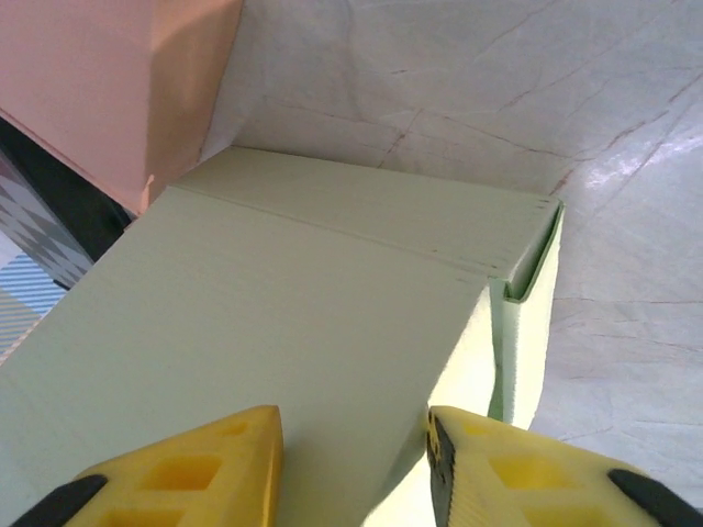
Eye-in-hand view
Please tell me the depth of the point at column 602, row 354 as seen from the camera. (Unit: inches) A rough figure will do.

7 in

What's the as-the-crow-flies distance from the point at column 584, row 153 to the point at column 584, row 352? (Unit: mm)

107 mm

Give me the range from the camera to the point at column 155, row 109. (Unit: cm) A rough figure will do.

14 cm

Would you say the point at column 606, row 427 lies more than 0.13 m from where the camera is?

Yes

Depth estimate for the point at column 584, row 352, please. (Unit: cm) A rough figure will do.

19 cm

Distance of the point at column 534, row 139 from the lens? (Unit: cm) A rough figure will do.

13 cm

